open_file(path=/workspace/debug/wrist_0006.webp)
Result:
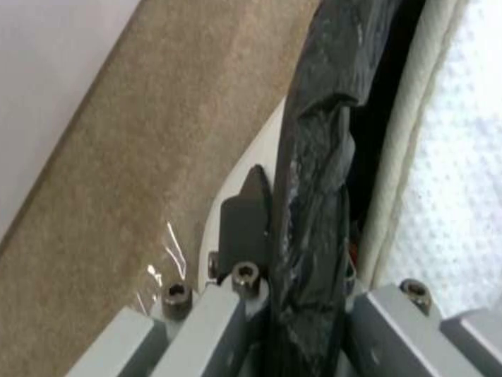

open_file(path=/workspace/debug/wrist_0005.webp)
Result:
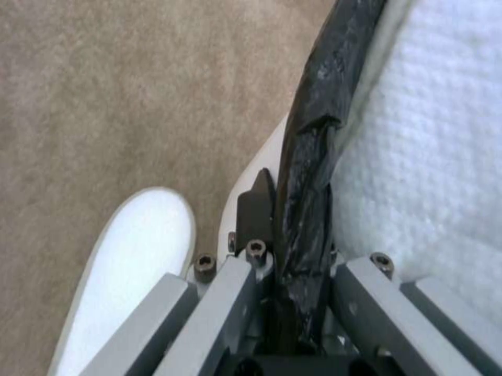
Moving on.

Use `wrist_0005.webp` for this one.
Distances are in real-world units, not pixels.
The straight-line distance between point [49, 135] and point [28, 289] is 0.133 metres.
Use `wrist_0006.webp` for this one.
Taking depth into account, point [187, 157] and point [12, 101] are 0.188 metres apart.
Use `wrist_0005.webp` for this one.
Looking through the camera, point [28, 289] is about 0.268 metres away.
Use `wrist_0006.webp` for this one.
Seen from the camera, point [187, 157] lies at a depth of 0.427 metres.
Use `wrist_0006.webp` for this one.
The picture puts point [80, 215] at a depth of 0.386 metres.
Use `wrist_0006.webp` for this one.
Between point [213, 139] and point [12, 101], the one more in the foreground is point [12, 101].
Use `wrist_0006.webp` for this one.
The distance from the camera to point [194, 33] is 0.500 metres.
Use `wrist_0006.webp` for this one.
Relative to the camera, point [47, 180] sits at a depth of 0.396 metres.
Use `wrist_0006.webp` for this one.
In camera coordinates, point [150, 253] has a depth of 0.380 metres.
